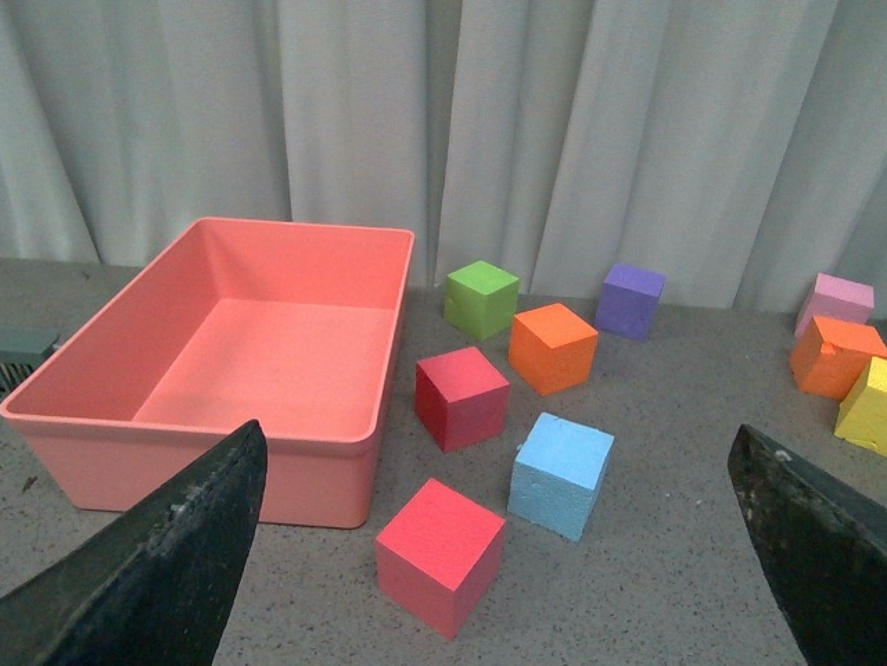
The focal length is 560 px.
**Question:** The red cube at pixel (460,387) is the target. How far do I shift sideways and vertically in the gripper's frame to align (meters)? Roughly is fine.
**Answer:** Right: 0.01 m, down: 0.20 m.

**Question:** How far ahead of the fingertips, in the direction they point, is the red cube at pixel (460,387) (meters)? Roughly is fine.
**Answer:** Around 0.30 m.

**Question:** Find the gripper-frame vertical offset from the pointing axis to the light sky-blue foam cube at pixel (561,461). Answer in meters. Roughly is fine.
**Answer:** Down: 0.21 m.

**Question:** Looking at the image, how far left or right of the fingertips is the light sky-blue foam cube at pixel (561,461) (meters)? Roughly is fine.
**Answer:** Right: 0.08 m.

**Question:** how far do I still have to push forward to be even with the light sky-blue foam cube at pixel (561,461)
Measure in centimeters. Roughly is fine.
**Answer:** Around 22 cm.

